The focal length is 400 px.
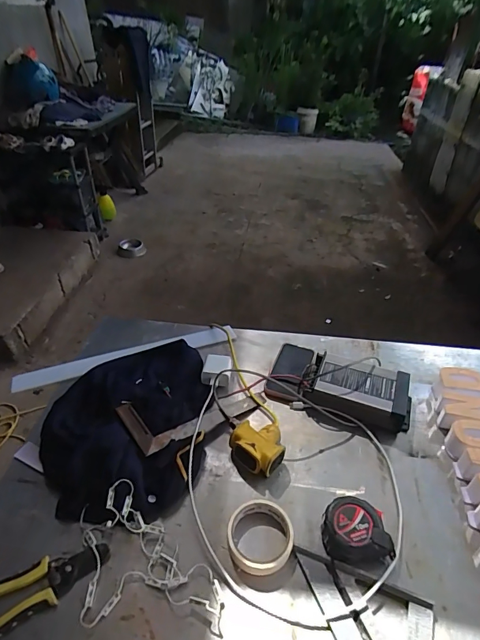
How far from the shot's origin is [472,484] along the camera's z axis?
0.608 m

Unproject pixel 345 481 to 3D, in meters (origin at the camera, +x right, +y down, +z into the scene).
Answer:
(0.167, 0.255, 0.628)

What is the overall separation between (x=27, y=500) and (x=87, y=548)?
14.1 centimetres

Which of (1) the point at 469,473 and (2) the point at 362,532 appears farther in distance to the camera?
(1) the point at 469,473

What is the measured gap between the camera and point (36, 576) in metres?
0.511

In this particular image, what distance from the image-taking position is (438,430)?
720 mm

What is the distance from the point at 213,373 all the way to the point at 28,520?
1.224 feet

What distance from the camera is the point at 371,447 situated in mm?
686

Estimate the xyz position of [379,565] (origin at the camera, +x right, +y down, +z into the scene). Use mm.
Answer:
(190, 333, 538)

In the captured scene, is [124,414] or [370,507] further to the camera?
[124,414]

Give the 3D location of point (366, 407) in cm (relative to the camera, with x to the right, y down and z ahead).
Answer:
(22.8, 15.9, 71.7)

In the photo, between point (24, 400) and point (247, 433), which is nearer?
point (247, 433)

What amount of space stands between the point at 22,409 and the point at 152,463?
1423 millimetres

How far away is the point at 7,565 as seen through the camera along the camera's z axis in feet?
1.731

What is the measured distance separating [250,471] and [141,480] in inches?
6.76

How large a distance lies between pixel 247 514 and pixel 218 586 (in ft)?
0.332

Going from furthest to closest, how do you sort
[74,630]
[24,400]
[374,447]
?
[24,400], [374,447], [74,630]

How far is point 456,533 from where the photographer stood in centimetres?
58.5

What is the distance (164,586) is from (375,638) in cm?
26.3

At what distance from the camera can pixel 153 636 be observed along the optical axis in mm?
474

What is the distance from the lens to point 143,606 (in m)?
0.496

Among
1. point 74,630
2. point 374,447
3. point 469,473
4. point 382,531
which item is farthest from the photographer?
point 374,447

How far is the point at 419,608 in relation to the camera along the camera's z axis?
0.496 meters
